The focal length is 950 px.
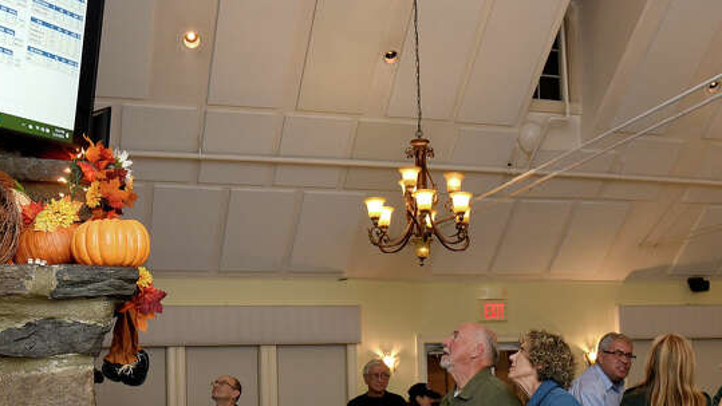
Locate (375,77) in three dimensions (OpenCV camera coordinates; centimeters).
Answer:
(13, -109, 837)

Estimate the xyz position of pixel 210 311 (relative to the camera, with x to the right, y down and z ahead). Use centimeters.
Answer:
(-147, 107, 934)

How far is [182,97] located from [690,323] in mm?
6490

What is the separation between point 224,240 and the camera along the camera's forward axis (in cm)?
917

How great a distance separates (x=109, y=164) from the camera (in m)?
2.42

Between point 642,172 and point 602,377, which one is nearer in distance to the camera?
point 602,377

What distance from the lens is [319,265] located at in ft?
31.7

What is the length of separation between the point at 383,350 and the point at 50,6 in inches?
304

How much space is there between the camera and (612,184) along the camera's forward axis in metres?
9.78

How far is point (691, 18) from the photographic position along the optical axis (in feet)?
27.9

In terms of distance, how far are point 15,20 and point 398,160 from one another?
6.60 metres

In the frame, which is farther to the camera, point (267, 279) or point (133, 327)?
point (267, 279)

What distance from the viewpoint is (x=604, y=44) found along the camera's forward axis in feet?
29.5

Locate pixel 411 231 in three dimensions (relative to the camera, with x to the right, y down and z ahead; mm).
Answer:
(346, 192, 6448)

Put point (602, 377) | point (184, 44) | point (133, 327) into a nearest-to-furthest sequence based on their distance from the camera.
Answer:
1. point (133, 327)
2. point (602, 377)
3. point (184, 44)

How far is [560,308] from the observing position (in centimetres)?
1061

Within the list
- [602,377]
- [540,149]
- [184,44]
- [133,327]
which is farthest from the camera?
[540,149]

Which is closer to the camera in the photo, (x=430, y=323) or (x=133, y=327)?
(x=133, y=327)

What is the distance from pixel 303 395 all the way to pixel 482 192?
2766 millimetres

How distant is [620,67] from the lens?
8752mm

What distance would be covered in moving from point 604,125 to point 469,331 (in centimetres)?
555

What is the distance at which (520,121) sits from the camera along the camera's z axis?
354 inches

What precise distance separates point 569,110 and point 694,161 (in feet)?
5.00
